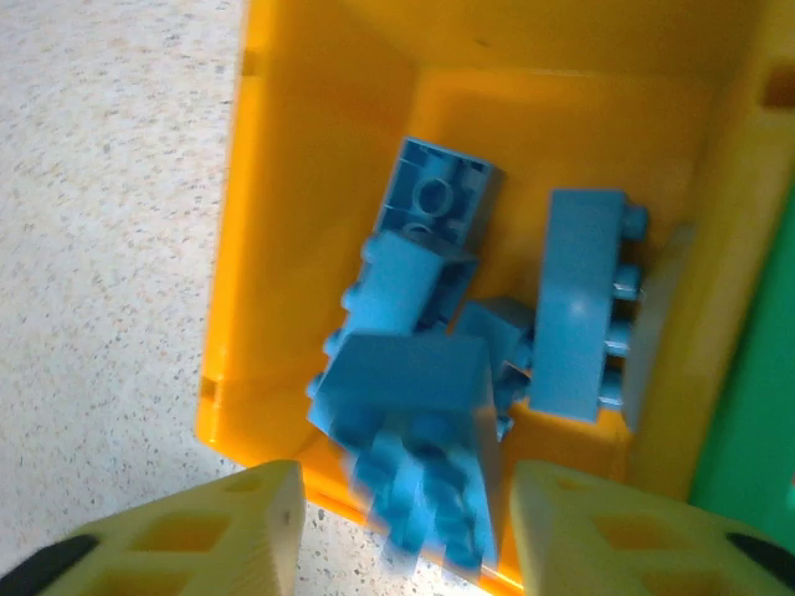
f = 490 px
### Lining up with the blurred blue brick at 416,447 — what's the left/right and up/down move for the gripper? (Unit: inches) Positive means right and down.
[0.1, -0.4]

